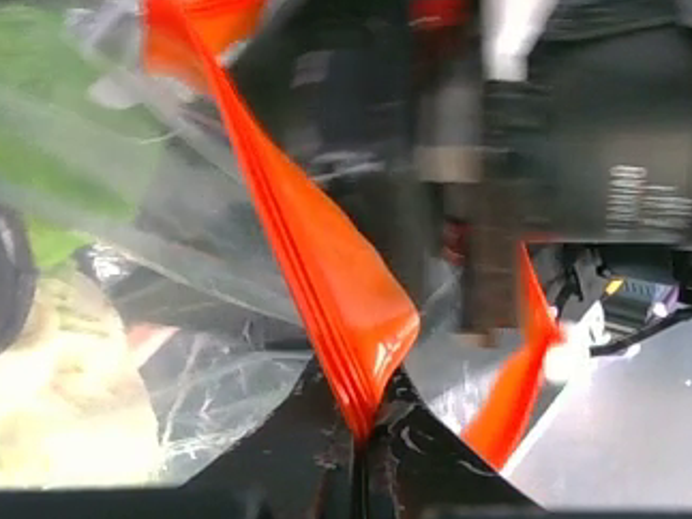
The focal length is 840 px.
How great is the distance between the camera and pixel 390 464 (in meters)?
0.087

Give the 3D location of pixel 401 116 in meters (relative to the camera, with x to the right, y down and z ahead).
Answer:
(0.010, -0.024, 0.143)

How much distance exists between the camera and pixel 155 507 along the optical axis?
3.5 centimetres

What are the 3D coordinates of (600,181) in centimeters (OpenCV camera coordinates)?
(4.7, -1.5, 15.3)

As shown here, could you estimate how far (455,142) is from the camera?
0.142m

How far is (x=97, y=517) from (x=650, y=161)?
0.135 metres

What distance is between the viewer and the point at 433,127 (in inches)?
5.58

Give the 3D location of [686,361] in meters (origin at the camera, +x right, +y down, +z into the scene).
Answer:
(0.275, 0.082, 0.665)

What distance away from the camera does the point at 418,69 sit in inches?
5.59

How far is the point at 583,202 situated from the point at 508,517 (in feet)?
0.431

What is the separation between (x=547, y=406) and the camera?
54.4 cm

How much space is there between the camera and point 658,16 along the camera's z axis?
15.0cm

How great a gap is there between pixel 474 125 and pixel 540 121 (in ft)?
0.053

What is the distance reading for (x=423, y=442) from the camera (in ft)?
0.306

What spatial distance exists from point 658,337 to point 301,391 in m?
0.573

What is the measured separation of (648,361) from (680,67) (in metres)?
0.516

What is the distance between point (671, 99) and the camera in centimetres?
14.7
